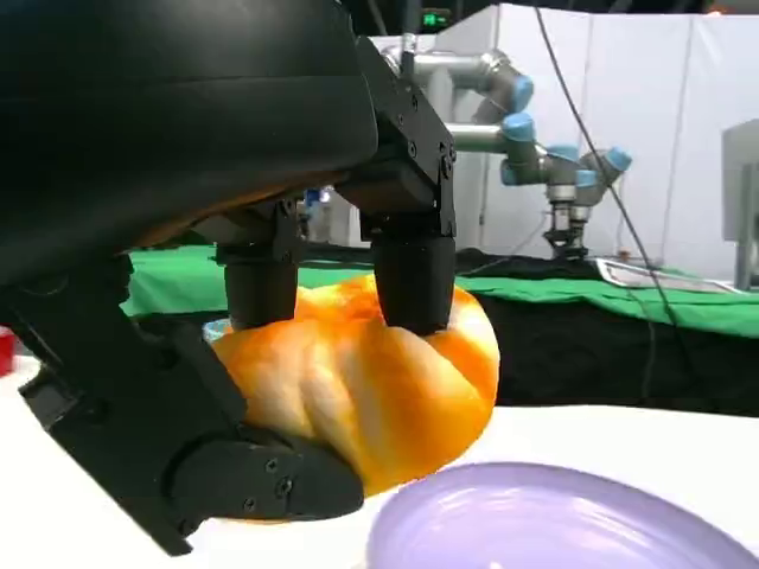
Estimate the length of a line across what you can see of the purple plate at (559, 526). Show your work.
True size ≈ 18.2 cm
Edges: (377, 515), (695, 515)
Size in pixels = 695 - 377 = 318 px
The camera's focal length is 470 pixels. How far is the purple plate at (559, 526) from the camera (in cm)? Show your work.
Depth = focal length × true size / size in pixels = 470 × 18.2 / 318 = 26.9 cm
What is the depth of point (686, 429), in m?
0.469
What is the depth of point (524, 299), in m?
0.770
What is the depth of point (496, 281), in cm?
92.1
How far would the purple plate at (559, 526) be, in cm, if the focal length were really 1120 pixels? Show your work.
Depth = focal length × true size / size in pixels = 1120 × 18.2 / 318 = 64.1 cm
